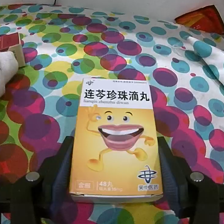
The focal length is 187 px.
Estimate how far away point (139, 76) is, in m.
0.192
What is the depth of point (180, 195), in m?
0.070
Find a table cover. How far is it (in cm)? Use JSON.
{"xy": [117, 51], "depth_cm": 21.6}
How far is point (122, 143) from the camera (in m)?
0.109
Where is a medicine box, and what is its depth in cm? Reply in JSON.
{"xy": [116, 139], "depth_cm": 11.1}
